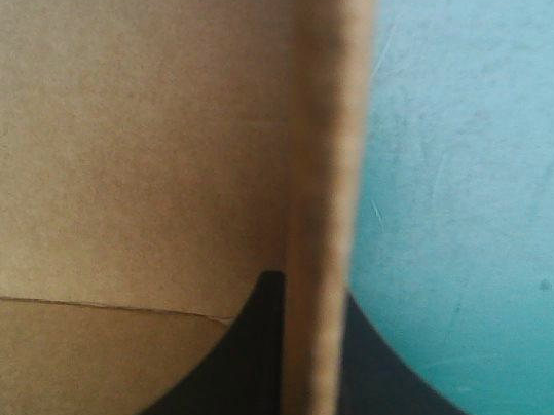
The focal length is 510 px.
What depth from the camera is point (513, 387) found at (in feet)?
0.725

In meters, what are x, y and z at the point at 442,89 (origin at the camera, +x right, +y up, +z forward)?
(0.067, 0.048, 0.201)

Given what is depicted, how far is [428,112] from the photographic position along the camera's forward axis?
0.666 feet

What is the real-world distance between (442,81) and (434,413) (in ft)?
0.526

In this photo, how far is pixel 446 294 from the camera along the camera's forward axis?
215 millimetres

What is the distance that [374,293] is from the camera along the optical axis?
0.714ft

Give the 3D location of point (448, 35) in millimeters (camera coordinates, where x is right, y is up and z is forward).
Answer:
(68, 69, 198)

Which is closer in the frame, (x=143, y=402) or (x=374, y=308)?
(x=143, y=402)

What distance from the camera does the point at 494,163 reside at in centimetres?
20.5

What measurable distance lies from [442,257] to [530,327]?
0.157 ft

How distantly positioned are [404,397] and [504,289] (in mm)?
161

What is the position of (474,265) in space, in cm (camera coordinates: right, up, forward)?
(8.2, -2.4, 21.2)

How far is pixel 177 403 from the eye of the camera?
0.071 meters

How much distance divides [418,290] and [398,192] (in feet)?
0.140

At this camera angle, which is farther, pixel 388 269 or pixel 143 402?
pixel 388 269

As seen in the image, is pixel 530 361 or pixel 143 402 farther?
pixel 530 361

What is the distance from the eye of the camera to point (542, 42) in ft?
0.642

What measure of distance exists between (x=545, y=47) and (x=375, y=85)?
68 millimetres

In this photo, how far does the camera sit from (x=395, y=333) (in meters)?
0.220

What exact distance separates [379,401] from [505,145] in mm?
162

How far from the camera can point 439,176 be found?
0.207 m
